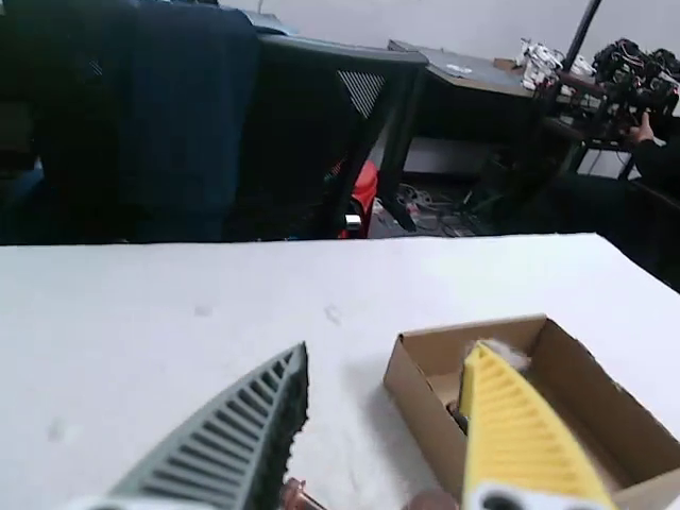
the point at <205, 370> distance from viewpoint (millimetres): 351
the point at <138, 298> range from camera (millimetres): 410
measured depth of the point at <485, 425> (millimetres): 92
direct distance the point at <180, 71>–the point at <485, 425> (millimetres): 437
